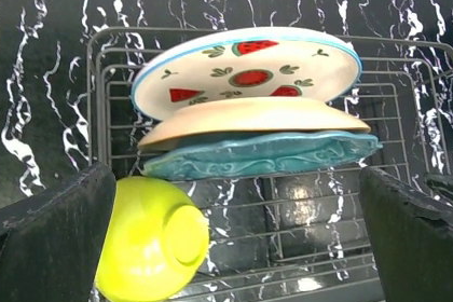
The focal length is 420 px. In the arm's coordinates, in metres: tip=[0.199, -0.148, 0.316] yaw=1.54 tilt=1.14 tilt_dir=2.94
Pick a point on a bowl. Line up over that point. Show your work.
Bowl: at (158, 236)
Spot straight below the gripper: (151, 203)
Gap right in the picture ≈ 0.005 m
Gap up in the picture ≈ -0.025 m
Picture right, in the arm's axes = (cos(yaw), sin(yaw)) = (cos(1.54), sin(1.54)) = (0.031, 1.000)
Picture up, in the arm's axes = (-sin(yaw), cos(yaw)) = (-1.000, 0.031)
Move = gap right × picture right + gap up × picture up = 0.005 × (0.031, 1.000) + (-0.025) × (-1.000, 0.031) = (0.025, 0.004) m
Target = tip + move = (0.199, -0.148) + (0.025, 0.004) = (0.224, -0.144) m
Distance to move = √(0.025² + 0.004²) = 0.025 m
Lined up before the move (within 0.02 m)? 0.025 ≥ 0.02, so no
